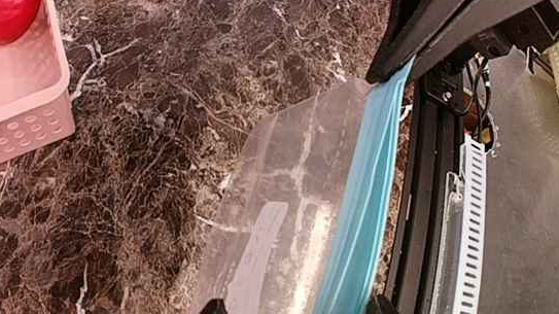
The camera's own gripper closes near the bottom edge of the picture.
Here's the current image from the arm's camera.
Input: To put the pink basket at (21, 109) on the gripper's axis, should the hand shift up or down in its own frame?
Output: Up
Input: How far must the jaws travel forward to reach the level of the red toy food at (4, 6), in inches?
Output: 7.2 inches
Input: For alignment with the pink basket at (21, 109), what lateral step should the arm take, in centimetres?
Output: Left: 17.1 centimetres
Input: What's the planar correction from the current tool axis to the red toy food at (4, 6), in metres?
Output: Left: 0.252 metres, up: 0.091 metres
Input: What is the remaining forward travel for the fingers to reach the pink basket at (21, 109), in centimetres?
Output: 10.2 centimetres
